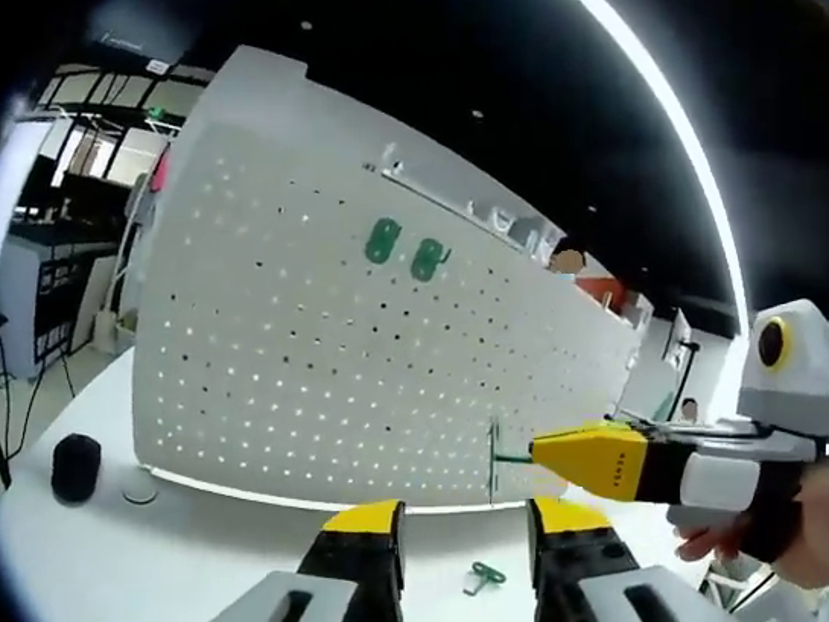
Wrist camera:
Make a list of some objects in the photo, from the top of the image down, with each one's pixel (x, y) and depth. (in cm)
- white pegboard: [314, 327], 28.0 cm
- green key: [485, 574], 31.1 cm

